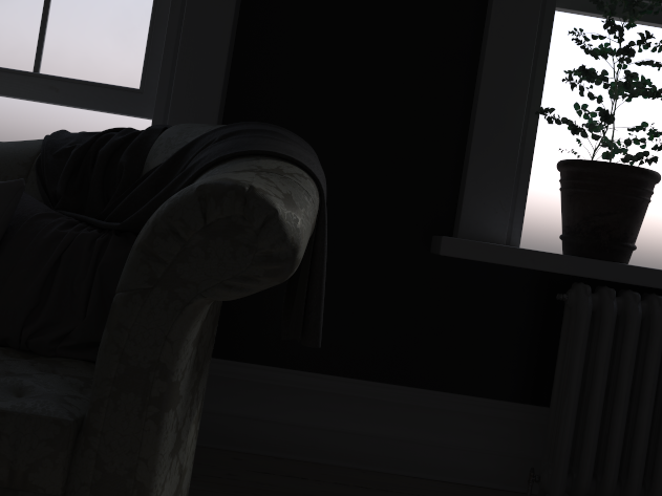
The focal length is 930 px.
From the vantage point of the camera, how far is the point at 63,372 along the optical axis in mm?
2256

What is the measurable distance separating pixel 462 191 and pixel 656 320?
83 cm

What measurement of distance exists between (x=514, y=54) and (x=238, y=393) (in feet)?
5.35

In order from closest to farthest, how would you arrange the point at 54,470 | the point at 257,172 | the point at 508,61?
the point at 54,470 < the point at 257,172 < the point at 508,61

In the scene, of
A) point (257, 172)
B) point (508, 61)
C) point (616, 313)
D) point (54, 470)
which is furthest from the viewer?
point (508, 61)

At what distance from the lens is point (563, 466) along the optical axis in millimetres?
3170

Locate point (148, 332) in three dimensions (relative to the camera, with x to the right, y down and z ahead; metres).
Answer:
(-0.36, 0.17, 1.87)

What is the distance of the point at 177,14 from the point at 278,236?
1834mm

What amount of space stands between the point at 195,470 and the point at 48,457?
1353 mm

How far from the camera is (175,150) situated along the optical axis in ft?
8.60

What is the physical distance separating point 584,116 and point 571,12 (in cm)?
41

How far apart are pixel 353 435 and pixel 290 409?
0.84 ft

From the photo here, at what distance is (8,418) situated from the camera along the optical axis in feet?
6.19

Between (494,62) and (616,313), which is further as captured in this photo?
(494,62)

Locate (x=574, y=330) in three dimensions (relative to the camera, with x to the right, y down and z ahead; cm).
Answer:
(84, 29, 320)

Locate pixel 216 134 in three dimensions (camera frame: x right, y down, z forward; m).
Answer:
(-0.31, -0.30, 2.50)

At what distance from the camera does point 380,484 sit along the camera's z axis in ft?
11.0

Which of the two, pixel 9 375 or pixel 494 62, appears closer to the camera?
pixel 9 375

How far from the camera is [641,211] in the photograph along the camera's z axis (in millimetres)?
3273

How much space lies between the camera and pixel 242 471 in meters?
3.25

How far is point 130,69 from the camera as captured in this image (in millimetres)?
3497

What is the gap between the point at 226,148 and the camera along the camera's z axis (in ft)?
7.53

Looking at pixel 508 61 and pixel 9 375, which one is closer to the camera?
pixel 9 375
